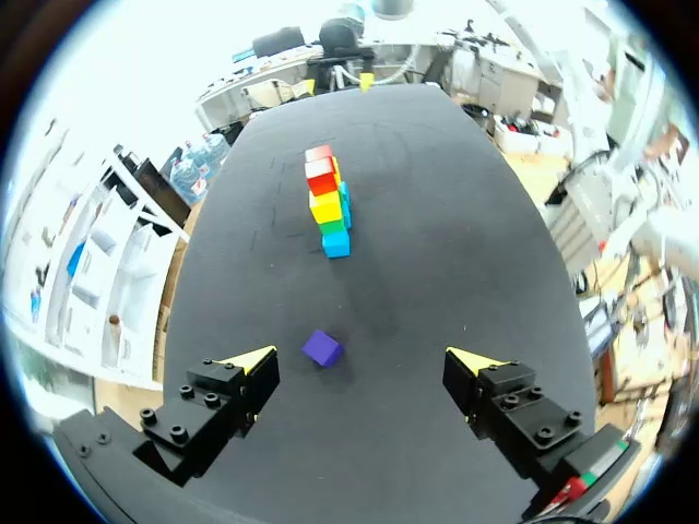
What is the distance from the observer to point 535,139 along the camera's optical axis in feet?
4.291

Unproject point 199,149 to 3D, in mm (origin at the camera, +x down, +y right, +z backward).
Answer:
(-1074, -1461, -1506)

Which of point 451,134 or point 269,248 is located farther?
point 451,134

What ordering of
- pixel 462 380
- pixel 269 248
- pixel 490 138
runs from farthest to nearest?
pixel 490 138
pixel 269 248
pixel 462 380

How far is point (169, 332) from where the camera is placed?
298 mm

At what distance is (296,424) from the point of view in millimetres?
220

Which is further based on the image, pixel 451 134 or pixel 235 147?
pixel 235 147

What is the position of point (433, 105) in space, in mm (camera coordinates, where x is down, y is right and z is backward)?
(-465, 209, -517)

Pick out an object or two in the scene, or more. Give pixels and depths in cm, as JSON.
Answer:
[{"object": "purple cube", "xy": [323, 349], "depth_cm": 23.4}]

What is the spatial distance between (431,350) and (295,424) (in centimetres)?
18.5

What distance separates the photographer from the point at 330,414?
224 mm

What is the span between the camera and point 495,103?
132.9 centimetres

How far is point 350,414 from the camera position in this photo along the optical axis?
0.726 feet

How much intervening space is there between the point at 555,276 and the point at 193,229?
0.682 metres

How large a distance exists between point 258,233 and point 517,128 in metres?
2.112

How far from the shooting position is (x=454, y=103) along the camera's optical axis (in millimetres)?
522

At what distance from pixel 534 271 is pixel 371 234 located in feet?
0.821

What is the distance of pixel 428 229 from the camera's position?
0.319 metres
